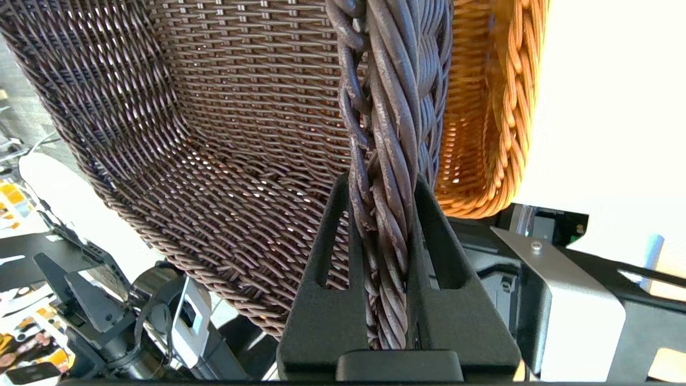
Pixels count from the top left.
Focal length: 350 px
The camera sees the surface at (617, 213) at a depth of 25.6 cm.
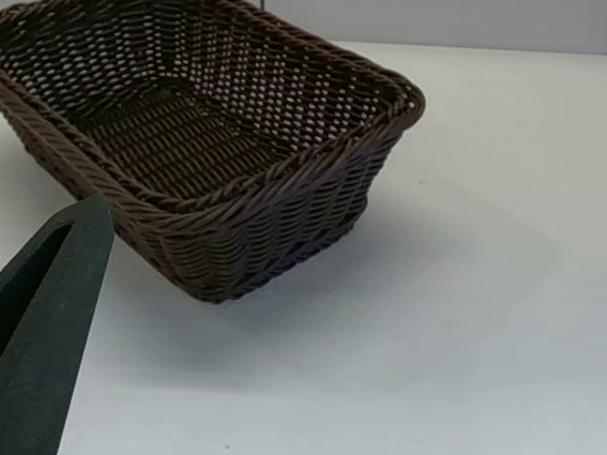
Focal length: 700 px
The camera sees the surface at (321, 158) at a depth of 37.6 cm.
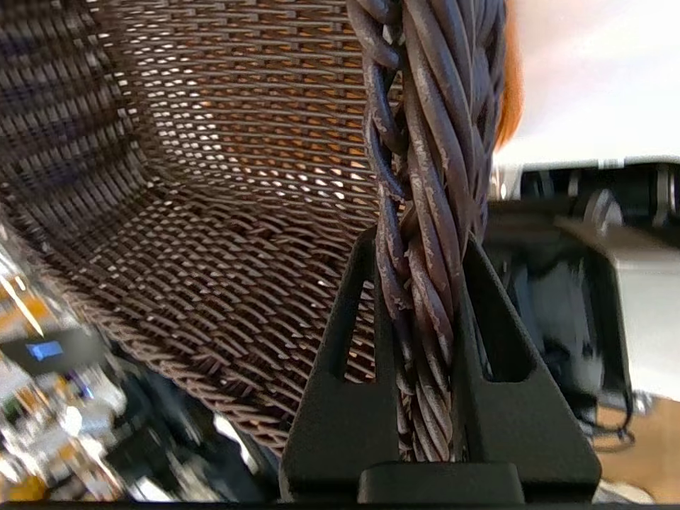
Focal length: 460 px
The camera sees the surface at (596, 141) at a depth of 32.9 cm.
